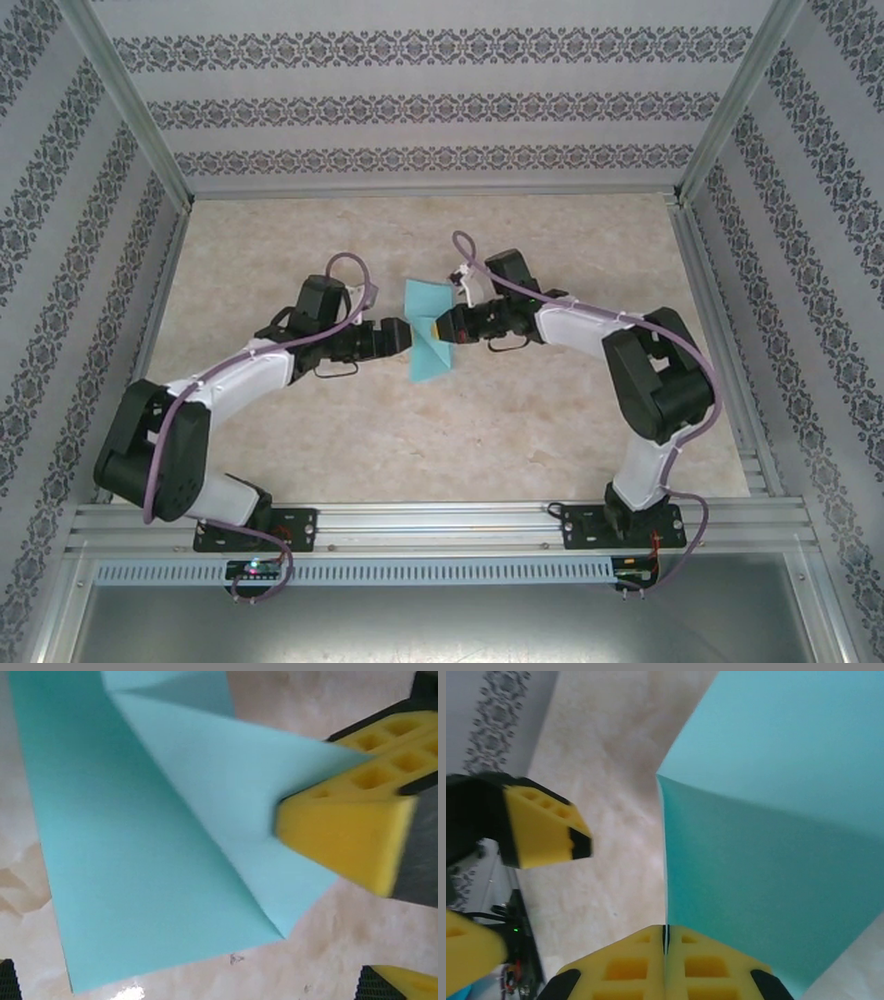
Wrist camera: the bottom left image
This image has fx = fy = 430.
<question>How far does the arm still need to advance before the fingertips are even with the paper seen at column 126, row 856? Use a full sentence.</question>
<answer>Measured along the approach axis, the fingertips are short of the paper seen at column 126, row 856 by 0.107 m.</answer>
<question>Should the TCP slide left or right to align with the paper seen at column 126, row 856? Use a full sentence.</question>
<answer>Relative to the end effector, the paper seen at column 126, row 856 falls on the left.</answer>
